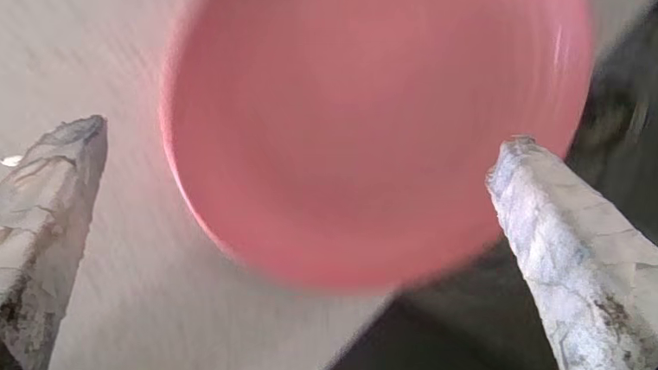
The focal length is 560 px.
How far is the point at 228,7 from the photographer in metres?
0.247

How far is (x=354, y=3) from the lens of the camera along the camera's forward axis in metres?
0.268

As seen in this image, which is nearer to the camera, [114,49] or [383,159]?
[114,49]

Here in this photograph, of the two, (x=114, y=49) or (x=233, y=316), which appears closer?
(x=114, y=49)

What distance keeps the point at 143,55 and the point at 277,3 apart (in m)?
0.066

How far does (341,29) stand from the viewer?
0.273 meters

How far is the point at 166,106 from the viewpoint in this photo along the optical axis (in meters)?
0.257

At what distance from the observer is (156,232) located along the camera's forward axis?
11.28 inches

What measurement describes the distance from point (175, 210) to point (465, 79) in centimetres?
16.7

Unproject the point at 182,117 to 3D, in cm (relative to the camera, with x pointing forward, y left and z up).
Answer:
(26.2, 7.0, 3.3)

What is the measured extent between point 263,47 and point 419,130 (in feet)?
0.330

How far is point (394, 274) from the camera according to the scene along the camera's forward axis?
350mm

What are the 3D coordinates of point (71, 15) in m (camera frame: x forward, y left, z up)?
(0.228, 0.111, 0.074)

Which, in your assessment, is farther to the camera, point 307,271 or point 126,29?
point 307,271

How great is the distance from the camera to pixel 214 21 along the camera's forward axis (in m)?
0.248

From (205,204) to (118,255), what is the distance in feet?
0.179

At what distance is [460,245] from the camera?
0.330 metres

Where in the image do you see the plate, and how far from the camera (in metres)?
(376, 69), 0.288 metres
